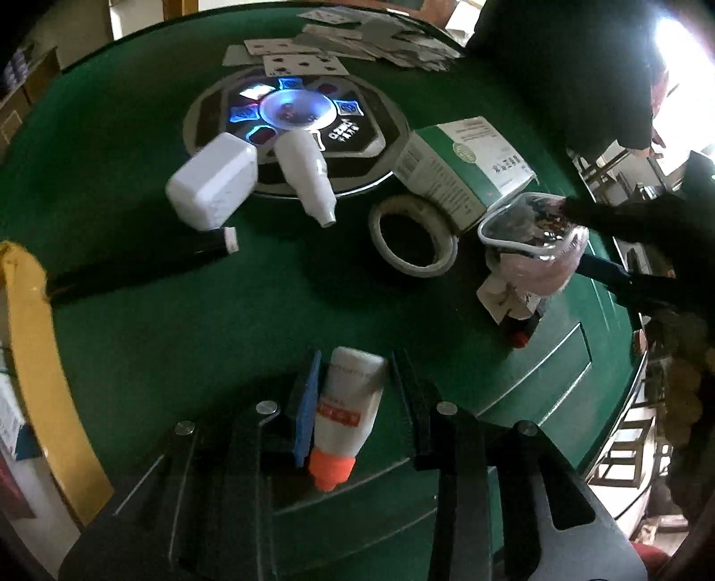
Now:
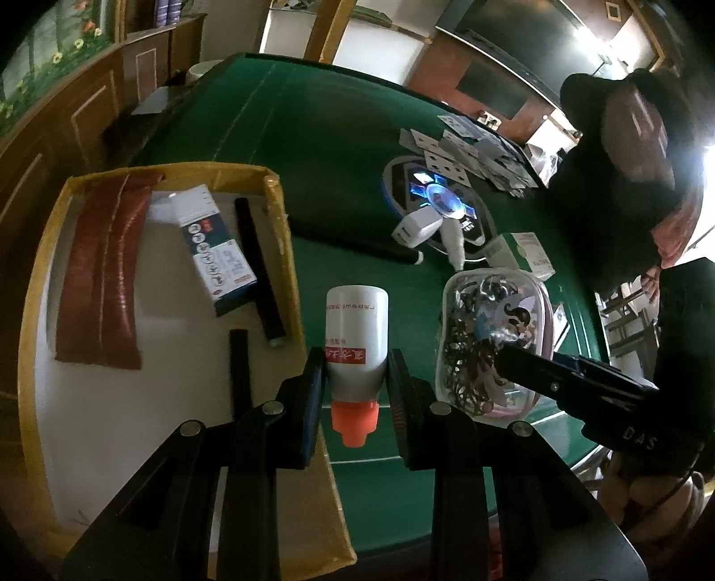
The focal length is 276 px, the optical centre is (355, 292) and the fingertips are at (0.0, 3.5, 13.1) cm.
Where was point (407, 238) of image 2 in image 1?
[190, 218]
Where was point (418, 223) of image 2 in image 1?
[187, 184]
